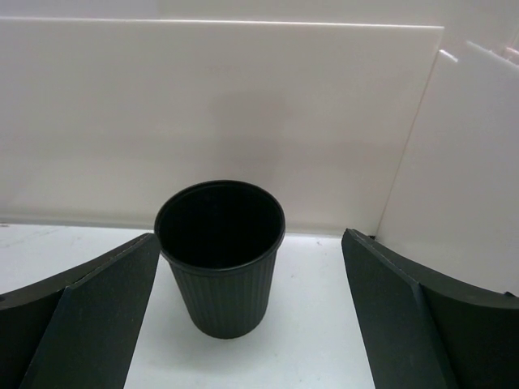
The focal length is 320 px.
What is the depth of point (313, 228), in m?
0.931
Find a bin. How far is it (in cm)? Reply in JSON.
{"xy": [220, 284], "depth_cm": 52.0}
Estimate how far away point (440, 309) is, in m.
0.068
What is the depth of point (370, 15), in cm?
59.1
